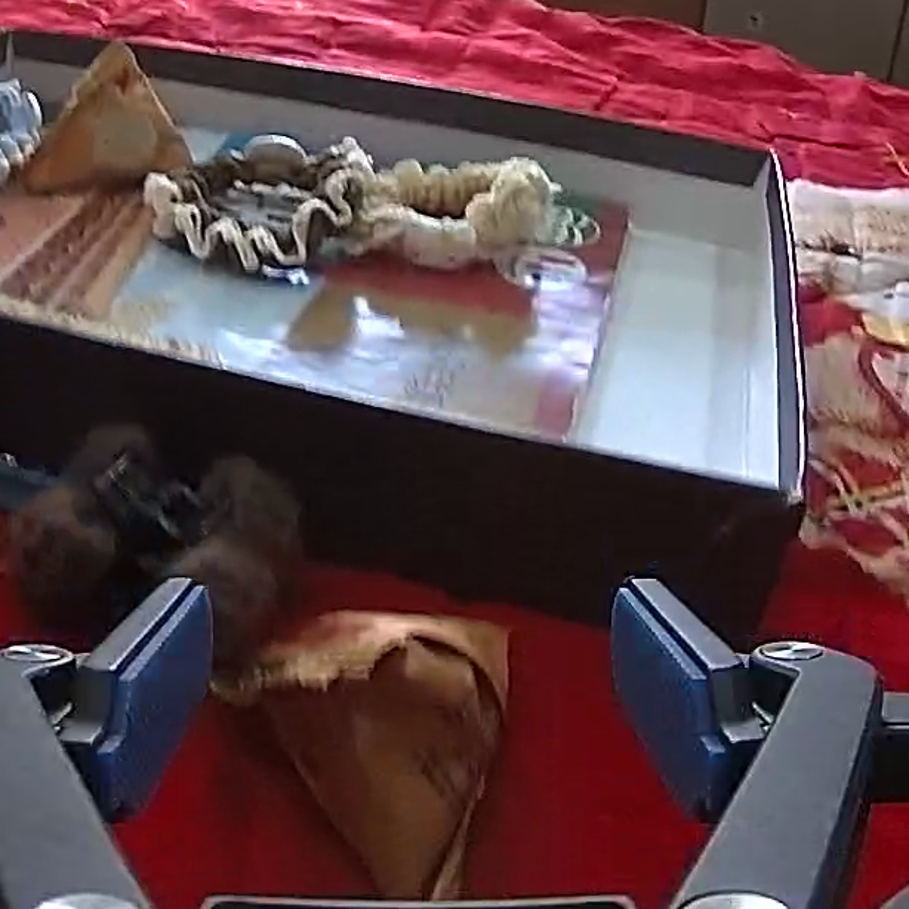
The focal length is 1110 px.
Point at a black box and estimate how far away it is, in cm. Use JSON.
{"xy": [672, 478], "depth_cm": 20.1}
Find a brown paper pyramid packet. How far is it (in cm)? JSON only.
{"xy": [113, 132], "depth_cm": 36.4}
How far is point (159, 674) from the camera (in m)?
0.102
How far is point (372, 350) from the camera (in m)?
0.300
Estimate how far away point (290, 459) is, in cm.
22.2
